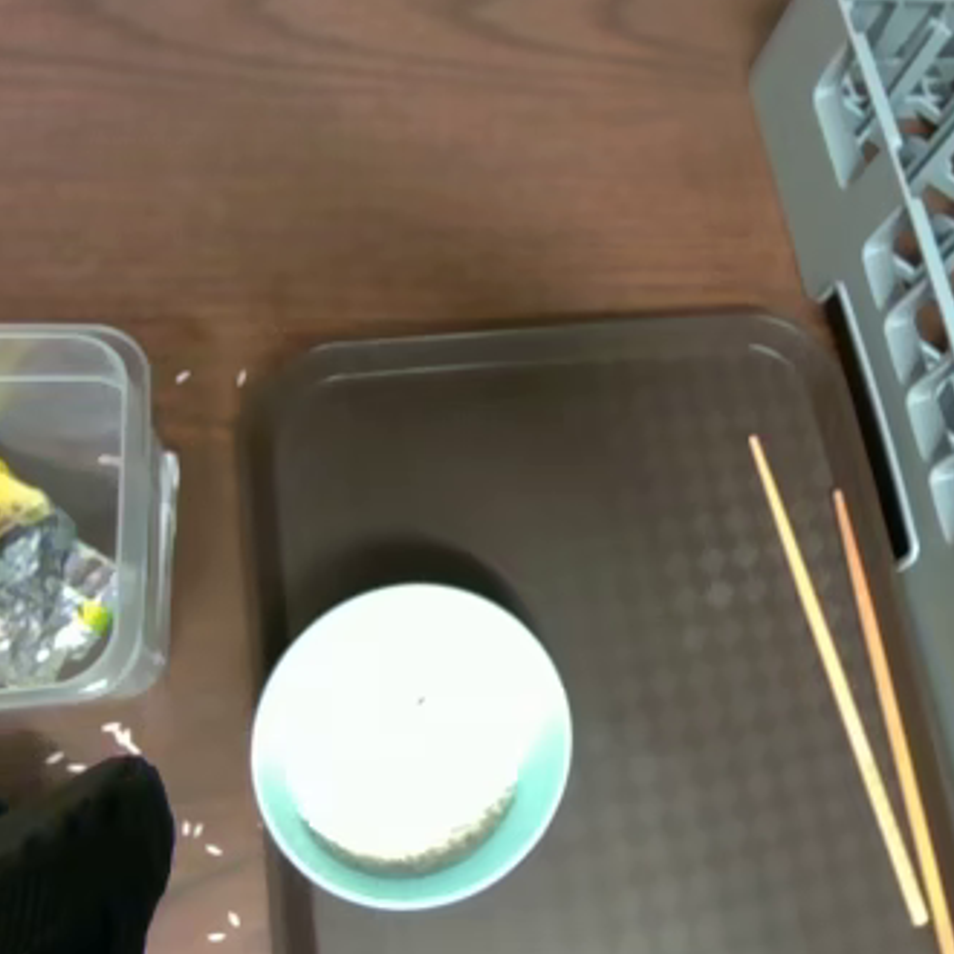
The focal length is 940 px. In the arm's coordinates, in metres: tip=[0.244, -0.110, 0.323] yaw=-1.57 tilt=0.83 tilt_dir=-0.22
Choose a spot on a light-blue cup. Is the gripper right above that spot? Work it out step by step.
Light-blue cup: pixel (452, 883)
Where the gripper would land: (431, 808)
Offset right in the picture ≈ 0.008 m
Offset up in the picture ≈ -0.027 m
Picture right, in the arm's axes = (cos(yaw), sin(yaw)) = (cos(-1.57), sin(-1.57)) = (0.001, -1.000)
Picture up, in the arm's axes = (-sin(yaw), cos(yaw)) = (1.000, 0.001)
Move = offset right * picture right + offset up * picture up = 0.008 * (0.001, -1.000) + (-0.027) * (1.000, 0.001) = (-0.027, -0.008) m
Goal = tip + move = (0.244, -0.110) + (-0.027, -0.008) = (0.217, -0.118) m
Distance to move = sqrt((-0.027)^2 + (-0.008)^2) = 0.028 m
Lined up (within 0.02 m)? 0.028 >= 0.02, so no
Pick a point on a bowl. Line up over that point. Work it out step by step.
Bowl: pixel (409, 611)
Where the gripper would land: (431, 808)
Offset right in the picture ≈ -0.016 m
Offset up in the picture ≈ 0.075 m
Picture right, in the arm's axes = (cos(yaw), sin(yaw)) = (cos(-1.57), sin(-1.57)) = (0.001, -1.000)
Picture up, in the arm's axes = (-sin(yaw), cos(yaw)) = (1.000, 0.001)
Move = offset right * picture right + offset up * picture up = -0.016 * (0.001, -1.000) + 0.075 * (1.000, 0.001) = (0.075, 0.016) m
Goal = tip + move = (0.244, -0.110) + (0.075, 0.016) = (0.319, -0.094) m
Distance to move = sqrt(0.075^2 + 0.016^2) = 0.077 m
Lined up to begin with (within 0.02 m)? 0.077 >= 0.02, so no
